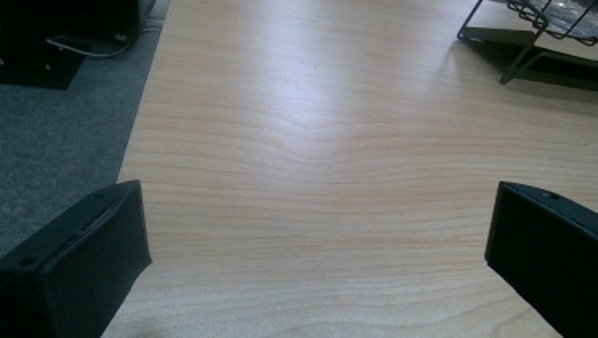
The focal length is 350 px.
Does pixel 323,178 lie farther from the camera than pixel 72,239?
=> yes
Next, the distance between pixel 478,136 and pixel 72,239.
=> roughly 24.1 cm
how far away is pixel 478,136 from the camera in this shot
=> roughly 23.7 cm
